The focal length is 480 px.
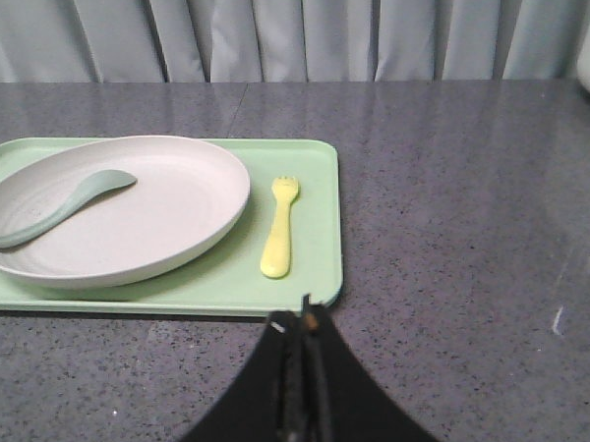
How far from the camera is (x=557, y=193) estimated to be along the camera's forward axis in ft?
1.508

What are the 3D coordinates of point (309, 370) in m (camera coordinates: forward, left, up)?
(0.088, -0.003, -0.027)

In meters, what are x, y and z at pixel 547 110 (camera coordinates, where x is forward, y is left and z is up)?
(0.627, -0.323, 0.142)

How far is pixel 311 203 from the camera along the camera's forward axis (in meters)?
0.446

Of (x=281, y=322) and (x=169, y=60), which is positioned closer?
(x=281, y=322)

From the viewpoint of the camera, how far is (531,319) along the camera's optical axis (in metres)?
0.328

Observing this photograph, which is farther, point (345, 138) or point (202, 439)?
point (345, 138)

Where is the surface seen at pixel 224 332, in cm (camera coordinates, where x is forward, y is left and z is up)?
(32.3, 4.7, -7.4)

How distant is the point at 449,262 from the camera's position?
0.378 m

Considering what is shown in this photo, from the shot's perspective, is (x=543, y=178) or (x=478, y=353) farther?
(x=543, y=178)

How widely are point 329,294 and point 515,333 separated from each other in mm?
123

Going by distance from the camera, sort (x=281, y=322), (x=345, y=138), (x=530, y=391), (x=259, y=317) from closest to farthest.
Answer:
(x=281, y=322) → (x=530, y=391) → (x=259, y=317) → (x=345, y=138)

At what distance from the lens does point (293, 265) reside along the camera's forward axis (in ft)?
1.227

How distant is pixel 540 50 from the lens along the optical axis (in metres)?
0.704

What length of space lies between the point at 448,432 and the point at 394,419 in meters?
0.220

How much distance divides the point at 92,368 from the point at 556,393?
10.76 inches

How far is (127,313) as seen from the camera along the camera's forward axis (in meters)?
0.338

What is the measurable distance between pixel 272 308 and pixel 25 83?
0.654 metres

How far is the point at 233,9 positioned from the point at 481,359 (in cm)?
58.4

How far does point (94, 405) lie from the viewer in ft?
0.913

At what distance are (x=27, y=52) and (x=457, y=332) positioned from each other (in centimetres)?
74.6

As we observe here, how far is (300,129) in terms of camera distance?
0.595 metres

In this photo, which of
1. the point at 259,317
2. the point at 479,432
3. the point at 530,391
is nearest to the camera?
the point at 479,432
